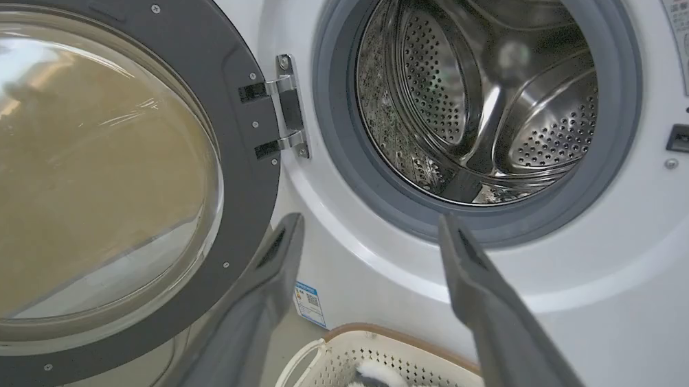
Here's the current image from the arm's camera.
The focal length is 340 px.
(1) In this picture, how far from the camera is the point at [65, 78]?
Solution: 11.6 inches
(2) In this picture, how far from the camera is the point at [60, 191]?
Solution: 12.5 inches
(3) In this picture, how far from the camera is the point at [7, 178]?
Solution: 11.4 inches
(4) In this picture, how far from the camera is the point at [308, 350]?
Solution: 19.3 inches
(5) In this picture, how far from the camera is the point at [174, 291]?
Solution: 16.2 inches
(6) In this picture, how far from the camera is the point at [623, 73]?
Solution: 9.6 inches
